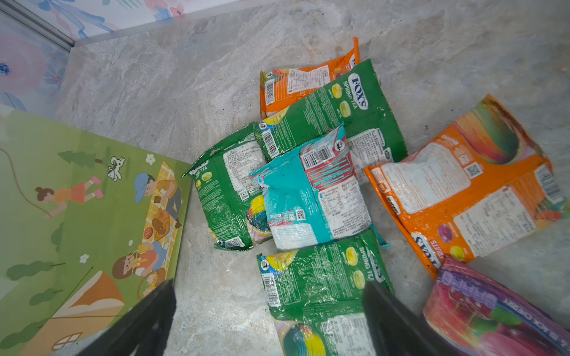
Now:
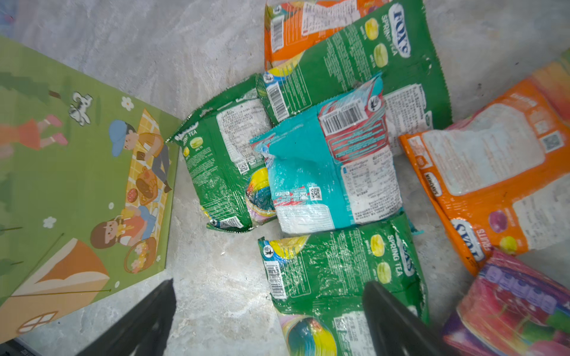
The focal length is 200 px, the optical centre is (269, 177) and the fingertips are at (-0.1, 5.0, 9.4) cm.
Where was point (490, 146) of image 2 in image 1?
[429, 174]
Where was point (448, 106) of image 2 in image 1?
[402, 143]
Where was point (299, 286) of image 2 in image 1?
[291, 294]
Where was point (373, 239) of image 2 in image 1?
[348, 251]
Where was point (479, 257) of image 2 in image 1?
[438, 265]
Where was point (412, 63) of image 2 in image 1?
[370, 113]
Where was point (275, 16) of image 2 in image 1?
[268, 79]
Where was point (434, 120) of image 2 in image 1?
[393, 154]
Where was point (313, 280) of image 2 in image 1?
[302, 289]
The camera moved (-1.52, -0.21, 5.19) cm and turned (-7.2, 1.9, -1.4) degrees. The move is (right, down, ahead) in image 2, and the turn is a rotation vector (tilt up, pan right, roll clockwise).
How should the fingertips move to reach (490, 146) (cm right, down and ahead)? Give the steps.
Same point in image 1: (429, 174)
Lens distortion: small
Corrected for the turn = (429, 174) rotated by (7.2, -1.9, 1.4) degrees = (420, 153)
Parallax in x = 420 − 490 = -70 px
Pixels from centre = 420 − 269 = 151 px
Depth = (focal length × move right − pixels from centre × move ahead) / parallax = (200 × (-1.52) − 151 × 5.19) / (-70) = (-304 − 783.69) / (-70) = -1087.69 / (-70) = 15.5 cm
Right of the camera = (x − centre x) × depth / focal length = (490 − 269) × 15.5 / 200 = 17.1 cm
Down from the camera = (y − centre y) × depth / focal length = (146 − 177) × 15.5 / 200 = -2.4 cm
Offset = (right, down, depth) − fingertips = (17.1, -2.4, 15.5) − (-0.1, 5.0, 9.4) = (17.2, -7.4, 6.1) cm
Is that point where the fingertips would close? no
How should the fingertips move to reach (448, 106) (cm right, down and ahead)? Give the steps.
Same point in image 1: (402, 143)
Lens distortion: small
Corrected for the turn = (402, 143) rotated by (7.2, -1.9, 1.4) degrees = (397, 121)
Parallax in x = 397 − 448 = -51 px
Pixels from centre = 397 − 269 = 128 px
Depth = (focal length × move right − pixels from centre × move ahead) / parallax = (200 × (-1.52) − 128 × 5.19) / (-51) = (-304 − 664.32) / (-51) = -968.32 / (-51) = 19.0 cm
Right of the camera ≈ 17.0 cm
Down from the camera ≈ -6.4 cm
Offset = (right, down, depth) − fingertips = (17.0, -6.4, 19.0) − (-0.1, 5.0, 9.4) = (17.1, -11.4, 9.6) cm
Is that point where the fingertips would close? no
